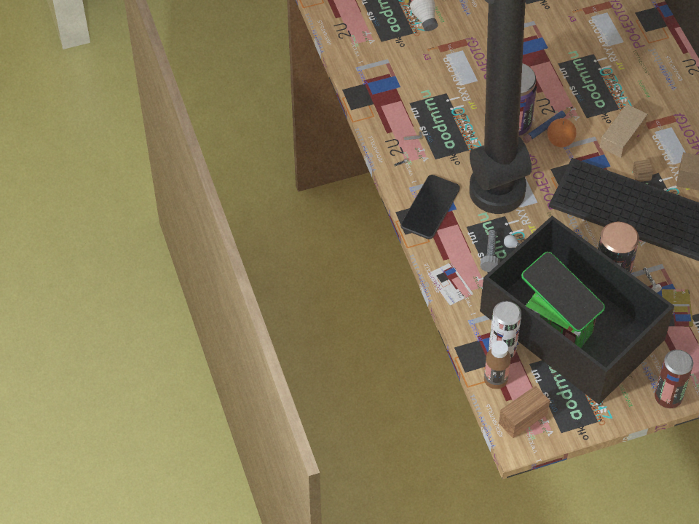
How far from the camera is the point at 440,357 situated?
428.0cm

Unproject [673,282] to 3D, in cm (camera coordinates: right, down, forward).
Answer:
(63.9, 4.1, 348.7)

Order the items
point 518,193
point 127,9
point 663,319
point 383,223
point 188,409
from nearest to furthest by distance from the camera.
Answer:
point 663,319 → point 518,193 → point 127,9 → point 188,409 → point 383,223

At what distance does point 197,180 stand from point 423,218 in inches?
18.79

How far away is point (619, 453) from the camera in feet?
13.561

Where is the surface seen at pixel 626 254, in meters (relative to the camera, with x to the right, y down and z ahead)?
(0.533, -0.015, 3.405)

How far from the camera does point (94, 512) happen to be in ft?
13.291

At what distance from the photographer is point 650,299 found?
3.348m

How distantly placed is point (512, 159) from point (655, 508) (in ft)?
3.369

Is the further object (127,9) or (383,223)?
(383,223)

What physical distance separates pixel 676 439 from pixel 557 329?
93.3 centimetres

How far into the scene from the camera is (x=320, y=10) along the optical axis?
3.891 meters

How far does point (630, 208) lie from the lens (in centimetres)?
356.7

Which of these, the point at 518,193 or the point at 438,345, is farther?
the point at 438,345

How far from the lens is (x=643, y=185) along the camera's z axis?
3.600m

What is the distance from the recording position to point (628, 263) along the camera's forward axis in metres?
3.438

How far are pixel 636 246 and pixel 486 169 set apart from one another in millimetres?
327
